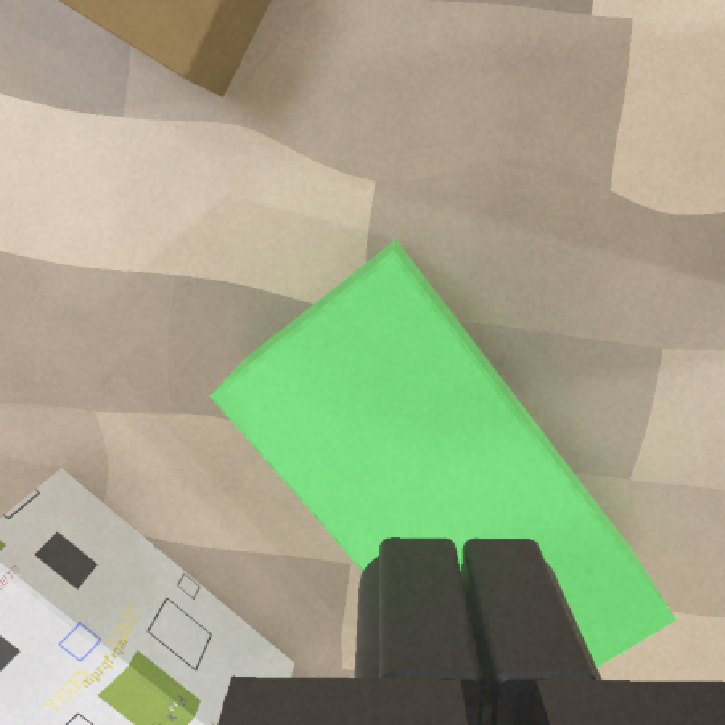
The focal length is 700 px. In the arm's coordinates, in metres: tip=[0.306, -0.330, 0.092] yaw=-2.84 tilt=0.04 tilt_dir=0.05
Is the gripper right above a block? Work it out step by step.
Block: pixel (428, 446)
Going straight down, the gripper lands at: (442, 489)
Gap right in the picture ≈ -0.004 m
Gap up in the picture ≈ 0.008 m
Picture right, in the arm's axes = (cos(yaw), sin(yaw)) = (cos(-2.84), sin(-2.84)) = (-0.955, -0.297)
Picture up, in the arm's axes = (-sin(yaw), cos(yaw)) = (0.297, -0.955)
Move = gap right × picture right + gap up × picture up = -0.004 × (-0.955, -0.297) + 0.008 × (0.297, -0.955) = (0.006, -0.006) m
Target = tip + move = (0.306, -0.330) + (0.006, -0.006) = (0.312, -0.336) m
Distance to move = √(0.006² + (-0.006)²) = 0.008 m
Lined up (within 0.02 m)? 0.008 < 0.02, so yes
